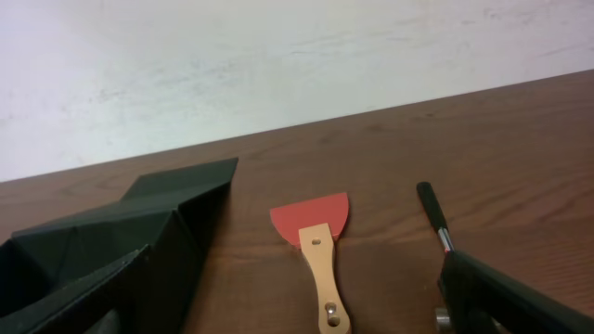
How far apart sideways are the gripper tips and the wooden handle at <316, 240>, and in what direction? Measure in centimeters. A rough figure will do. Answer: 2 cm right, more or less.
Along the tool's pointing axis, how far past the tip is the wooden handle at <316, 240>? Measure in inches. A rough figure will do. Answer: Something like 7 in.
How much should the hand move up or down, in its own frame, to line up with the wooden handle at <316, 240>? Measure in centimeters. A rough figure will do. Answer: It's 13 cm down in the gripper's frame.
